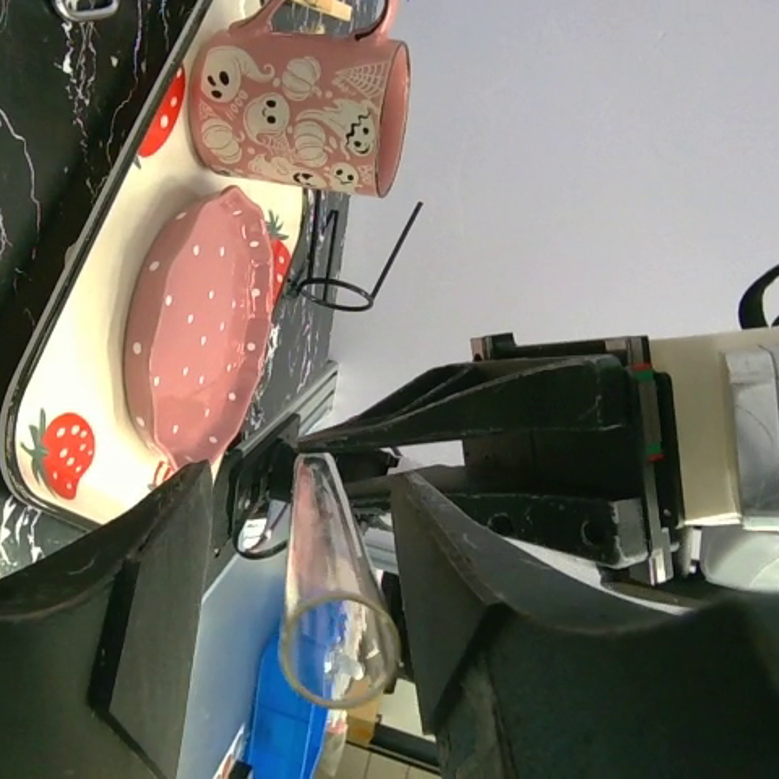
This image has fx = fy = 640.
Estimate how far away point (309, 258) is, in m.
0.666
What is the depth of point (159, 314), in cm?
34.7
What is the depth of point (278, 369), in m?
0.683
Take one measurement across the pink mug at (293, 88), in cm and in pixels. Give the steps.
Physical size ≈ 13.4 cm
Edge pixels: (192, 78), (408, 100)
Size in the image = √((408 − 192)² + (100 − 78)²) = 217 px
